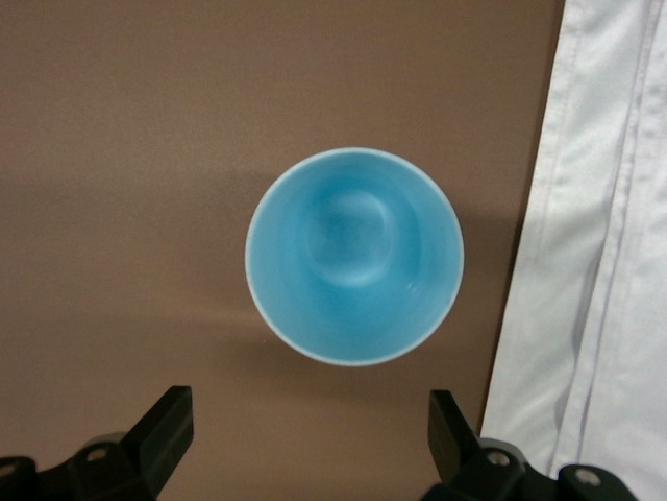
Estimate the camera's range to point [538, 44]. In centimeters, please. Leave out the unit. 20.8
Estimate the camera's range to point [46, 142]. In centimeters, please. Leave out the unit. 21.8
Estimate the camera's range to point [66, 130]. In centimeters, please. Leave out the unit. 21.7
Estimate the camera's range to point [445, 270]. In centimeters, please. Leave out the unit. 15.6
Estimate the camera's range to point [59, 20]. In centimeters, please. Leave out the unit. 20.9
